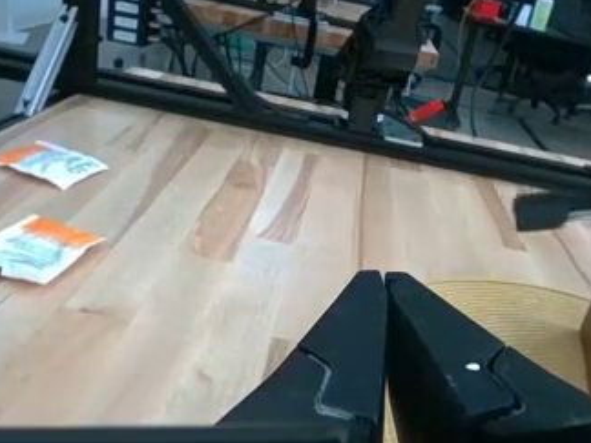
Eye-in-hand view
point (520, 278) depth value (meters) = 0.491
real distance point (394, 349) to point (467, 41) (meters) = 3.506
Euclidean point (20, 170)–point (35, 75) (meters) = 0.167
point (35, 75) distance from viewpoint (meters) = 0.643
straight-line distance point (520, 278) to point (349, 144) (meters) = 0.291
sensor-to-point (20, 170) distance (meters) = 0.525
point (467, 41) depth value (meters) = 3.289
